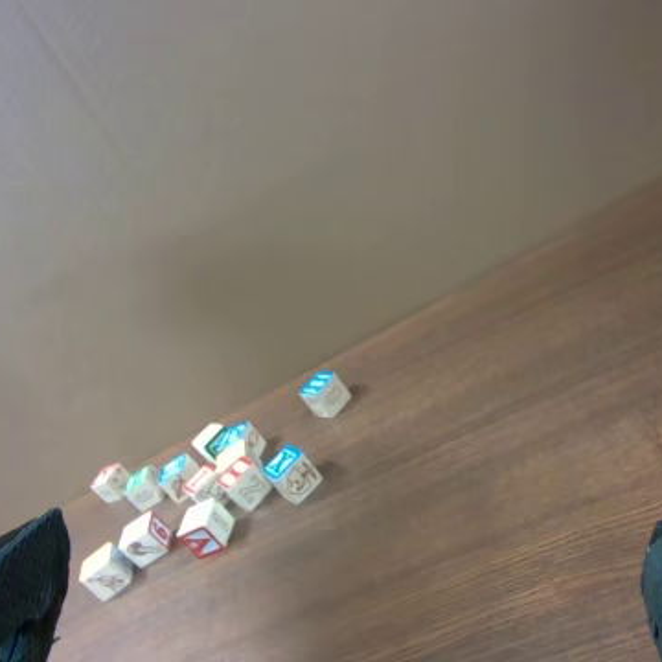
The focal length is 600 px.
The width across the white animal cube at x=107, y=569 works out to 38 millimetres.
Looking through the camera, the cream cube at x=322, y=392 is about 544 millimetres away.
